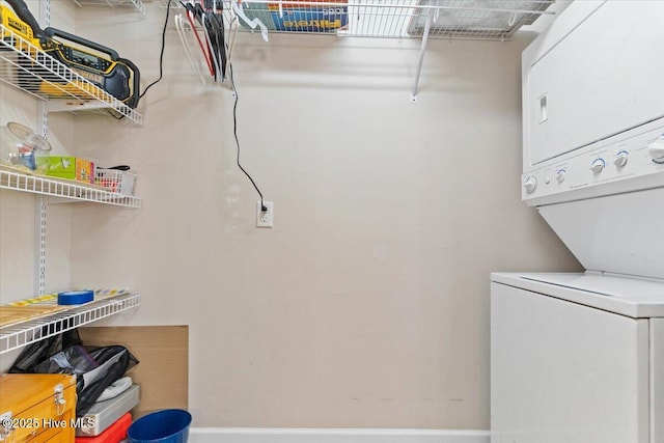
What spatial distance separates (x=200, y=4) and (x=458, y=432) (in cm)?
197

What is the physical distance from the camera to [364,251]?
1.50 m

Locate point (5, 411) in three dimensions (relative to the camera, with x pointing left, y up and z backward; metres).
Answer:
(0.83, -0.48, -0.87)

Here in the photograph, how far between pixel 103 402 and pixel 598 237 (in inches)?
73.4

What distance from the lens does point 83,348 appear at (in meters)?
1.33

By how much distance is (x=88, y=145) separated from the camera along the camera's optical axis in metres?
1.48

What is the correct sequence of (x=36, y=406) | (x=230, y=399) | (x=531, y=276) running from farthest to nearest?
1. (x=230, y=399)
2. (x=531, y=276)
3. (x=36, y=406)

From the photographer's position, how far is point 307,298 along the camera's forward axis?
1.50 metres

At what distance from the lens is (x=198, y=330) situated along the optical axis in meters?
1.48

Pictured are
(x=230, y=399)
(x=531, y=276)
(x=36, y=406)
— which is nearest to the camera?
(x=36, y=406)

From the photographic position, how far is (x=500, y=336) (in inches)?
48.4

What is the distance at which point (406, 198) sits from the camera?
151 centimetres

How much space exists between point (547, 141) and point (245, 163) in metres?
1.19

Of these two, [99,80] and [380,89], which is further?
[380,89]

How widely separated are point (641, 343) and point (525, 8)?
4.17 ft

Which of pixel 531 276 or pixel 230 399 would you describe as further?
pixel 230 399

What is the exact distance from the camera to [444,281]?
1507 millimetres

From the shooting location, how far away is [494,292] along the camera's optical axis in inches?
50.8

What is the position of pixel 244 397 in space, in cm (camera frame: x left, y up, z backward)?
(38, -76, -147)

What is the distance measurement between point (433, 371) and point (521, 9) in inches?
60.3

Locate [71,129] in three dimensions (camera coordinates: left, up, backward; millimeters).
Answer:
(1123, 398, -1470)

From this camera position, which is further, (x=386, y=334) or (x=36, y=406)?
(x=386, y=334)

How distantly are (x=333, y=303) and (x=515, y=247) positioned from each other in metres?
0.84
